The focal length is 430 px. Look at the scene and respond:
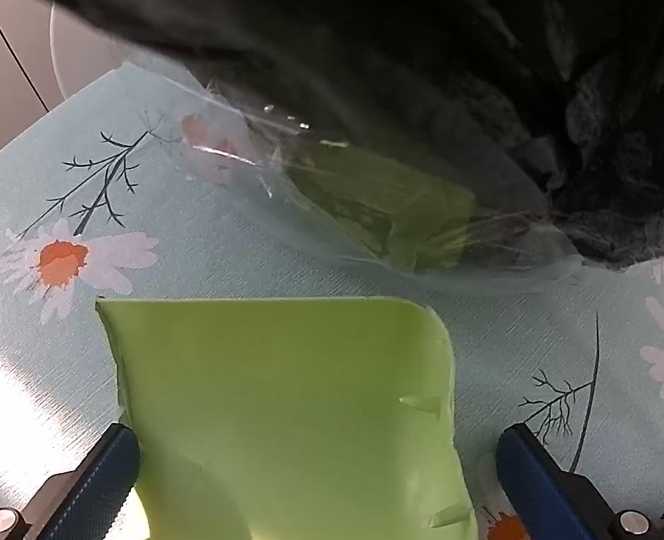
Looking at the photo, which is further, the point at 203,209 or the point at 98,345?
the point at 203,209

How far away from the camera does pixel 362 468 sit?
3.96 inches

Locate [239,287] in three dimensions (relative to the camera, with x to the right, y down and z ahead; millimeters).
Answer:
(-28, 5, 131)

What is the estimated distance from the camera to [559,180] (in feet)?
0.165

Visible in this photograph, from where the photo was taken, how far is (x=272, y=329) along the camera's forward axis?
0.340 feet

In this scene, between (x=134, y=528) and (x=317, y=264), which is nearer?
(x=134, y=528)

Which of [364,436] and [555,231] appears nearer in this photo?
[555,231]

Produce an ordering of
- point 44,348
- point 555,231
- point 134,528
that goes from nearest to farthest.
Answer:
point 555,231 → point 134,528 → point 44,348

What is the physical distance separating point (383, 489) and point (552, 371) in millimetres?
64

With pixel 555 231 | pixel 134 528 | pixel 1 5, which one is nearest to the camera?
pixel 555 231

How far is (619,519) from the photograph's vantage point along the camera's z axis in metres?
0.061

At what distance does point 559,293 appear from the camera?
13.2 cm

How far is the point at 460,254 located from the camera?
0.275 ft

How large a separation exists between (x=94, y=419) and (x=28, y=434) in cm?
2.7

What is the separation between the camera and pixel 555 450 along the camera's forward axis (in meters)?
0.109

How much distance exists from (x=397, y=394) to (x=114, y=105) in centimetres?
17.1

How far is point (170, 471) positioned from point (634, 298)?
0.537 feet

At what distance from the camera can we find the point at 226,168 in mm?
149

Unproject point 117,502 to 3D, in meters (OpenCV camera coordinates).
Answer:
(-0.052, 0.056, 0.086)

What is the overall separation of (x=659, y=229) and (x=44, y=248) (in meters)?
0.181

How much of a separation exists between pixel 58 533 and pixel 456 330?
0.380ft

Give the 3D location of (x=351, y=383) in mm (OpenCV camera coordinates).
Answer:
(5, 29, 107)

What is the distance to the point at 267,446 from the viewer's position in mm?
103
